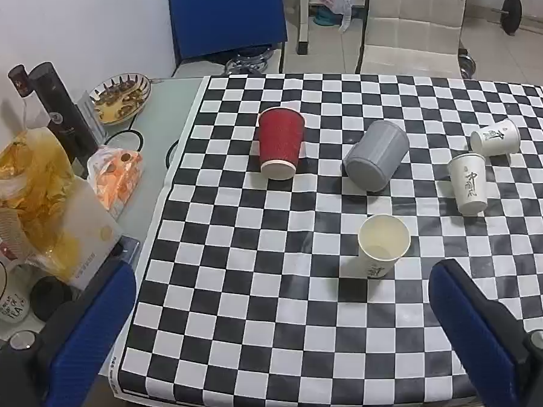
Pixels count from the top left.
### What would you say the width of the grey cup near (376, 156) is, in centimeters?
Around 8.2 cm, I'd say.

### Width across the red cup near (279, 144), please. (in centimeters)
Somewhere near 7.7 cm.

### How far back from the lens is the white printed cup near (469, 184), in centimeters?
I'd say 57.3 cm.

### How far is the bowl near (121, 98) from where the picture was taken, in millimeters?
I'd estimate 847 mm.

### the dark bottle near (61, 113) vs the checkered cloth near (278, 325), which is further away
It would be the dark bottle.

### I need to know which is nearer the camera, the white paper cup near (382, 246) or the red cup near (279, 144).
The white paper cup, I think.

